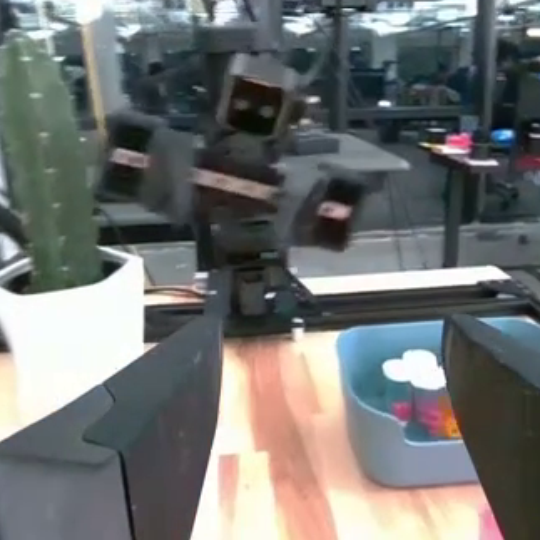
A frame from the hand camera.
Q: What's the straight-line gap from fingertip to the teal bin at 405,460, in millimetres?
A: 344 millimeters.
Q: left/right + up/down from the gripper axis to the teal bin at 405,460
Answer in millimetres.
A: 76 millimeters right and 244 millimeters down.
